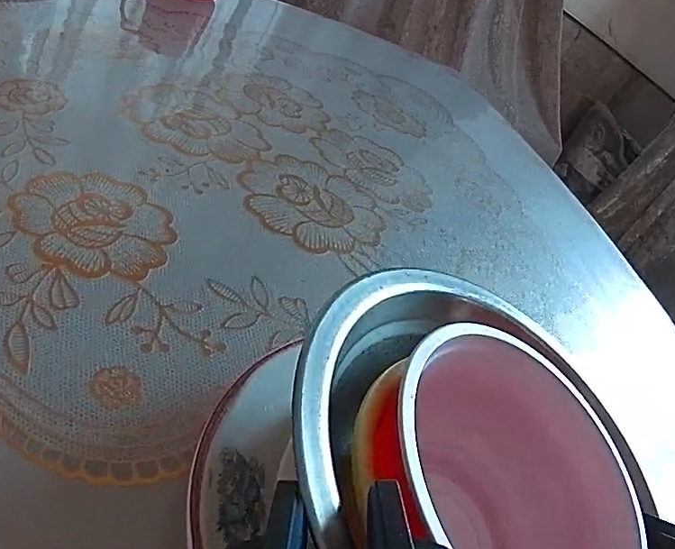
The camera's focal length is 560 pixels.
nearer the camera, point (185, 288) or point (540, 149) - Point (185, 288).
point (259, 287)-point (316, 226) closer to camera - Point (259, 287).
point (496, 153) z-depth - 68 cm.
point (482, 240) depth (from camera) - 47 cm.
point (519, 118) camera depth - 201 cm.
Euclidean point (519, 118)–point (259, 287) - 197 cm.
